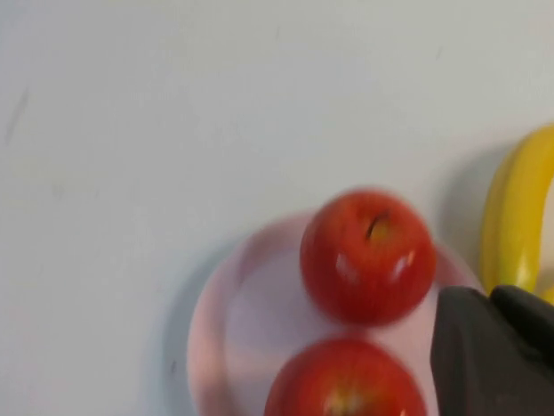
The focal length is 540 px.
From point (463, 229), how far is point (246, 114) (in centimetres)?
19.8

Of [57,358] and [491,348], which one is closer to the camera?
[491,348]

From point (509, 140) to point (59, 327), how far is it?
0.360 m

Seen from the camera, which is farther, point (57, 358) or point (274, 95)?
point (274, 95)

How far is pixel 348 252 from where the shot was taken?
0.953 feet

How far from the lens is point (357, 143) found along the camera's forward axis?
0.435 m

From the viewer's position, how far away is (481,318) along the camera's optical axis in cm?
9.4

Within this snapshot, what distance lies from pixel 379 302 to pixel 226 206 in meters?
0.155

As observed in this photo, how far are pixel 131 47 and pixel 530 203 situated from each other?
37.1 centimetres

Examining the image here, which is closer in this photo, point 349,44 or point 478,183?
point 478,183

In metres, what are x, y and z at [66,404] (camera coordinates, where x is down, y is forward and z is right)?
(0.117, 0.320, -0.125)

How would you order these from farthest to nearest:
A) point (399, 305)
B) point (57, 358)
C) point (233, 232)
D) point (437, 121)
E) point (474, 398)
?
1. point (437, 121)
2. point (233, 232)
3. point (57, 358)
4. point (399, 305)
5. point (474, 398)

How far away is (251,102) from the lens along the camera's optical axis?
466 millimetres

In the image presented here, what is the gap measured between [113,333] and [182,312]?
1.78 inches

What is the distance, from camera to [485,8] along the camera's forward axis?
20.87 inches

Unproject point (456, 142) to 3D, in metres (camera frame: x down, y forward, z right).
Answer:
(-0.052, 0.433, 0.143)

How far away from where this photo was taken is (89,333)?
13.66 inches

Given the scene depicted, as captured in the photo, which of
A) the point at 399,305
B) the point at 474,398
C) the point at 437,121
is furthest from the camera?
the point at 437,121

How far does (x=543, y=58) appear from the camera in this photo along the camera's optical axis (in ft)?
1.598

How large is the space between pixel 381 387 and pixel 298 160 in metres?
0.223

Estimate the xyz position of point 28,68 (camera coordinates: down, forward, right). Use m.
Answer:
(-0.127, 0.499, -0.227)

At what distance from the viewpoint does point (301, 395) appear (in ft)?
0.798

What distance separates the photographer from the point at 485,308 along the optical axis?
9.9cm
